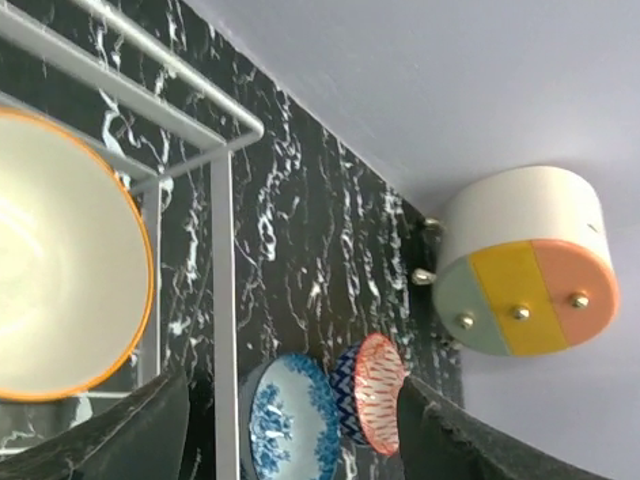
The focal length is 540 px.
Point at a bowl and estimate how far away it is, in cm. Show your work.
Position in the image: (14, 273)
Endpoints: (12, 110), (12, 399)
Span in pixels = 399 − 110 = 289 px
Actual span ≈ 10.9 cm
Distance from the camera = focal length × actual span ÷ span in pixels = 540 × 10.9 ÷ 289 = 20.4 cm
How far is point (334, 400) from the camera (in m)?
0.49
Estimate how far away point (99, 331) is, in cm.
22.4
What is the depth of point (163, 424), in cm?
12.2
